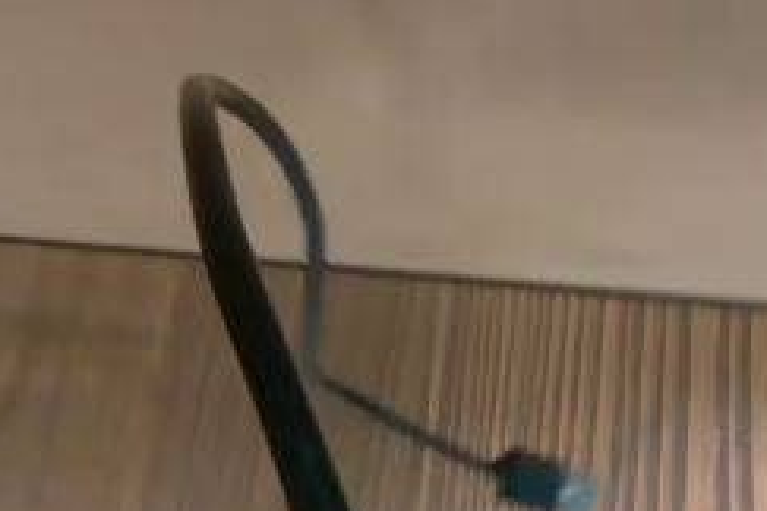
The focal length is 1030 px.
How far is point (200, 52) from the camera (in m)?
0.215
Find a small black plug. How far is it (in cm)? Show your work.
Position in the image: (538, 484)
Endpoints: (495, 468), (591, 497)
Apparent size = √((591 - 495)² + (497 - 468)²) = 100 px
Physical size ≈ 4.0 cm
Distance = focal length × physical size / apparent size = 1030 × 4.0 / 100 = 41.2 cm
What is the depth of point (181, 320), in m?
0.455
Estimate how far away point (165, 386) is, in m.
0.450
